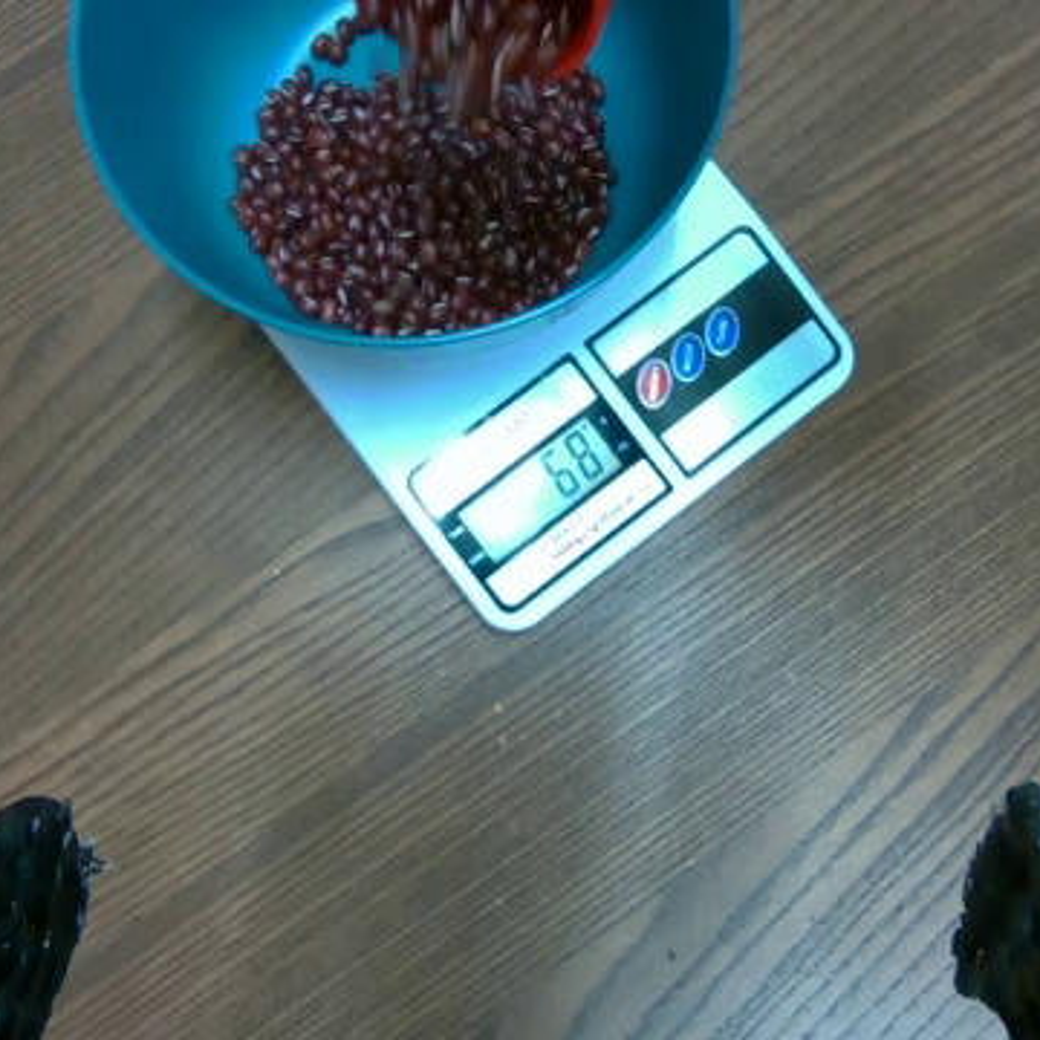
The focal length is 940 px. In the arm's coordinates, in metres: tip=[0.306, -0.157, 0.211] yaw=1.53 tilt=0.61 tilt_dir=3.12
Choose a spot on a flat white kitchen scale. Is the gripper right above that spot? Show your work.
Flat white kitchen scale: pixel (625, 434)
Going straight down, the gripper lands at: (542, 726)
Offset right in the picture ≈ 0.025 m
Offset up in the picture ≈ 0.093 m
Picture right, in the arm's axes = (cos(yaw), sin(yaw)) = (cos(1.53), sin(1.53)) = (0.041, 0.999)
Picture up, in the arm's axes = (-sin(yaw), cos(yaw)) = (-0.999, 0.041)
Move = offset right × picture right + offset up × picture up = 0.025 × (0.041, 0.999) + 0.093 × (-0.999, 0.041) = (-0.092, 0.029) m
Goal = tip + move = (0.306, -0.157) + (-0.092, 0.029) = (0.214, -0.128) m
Length of the move = √((-0.092)² + 0.029²) = 0.096 m
Lined up (within 0.02 m)? 0.096 ≥ 0.02, so no
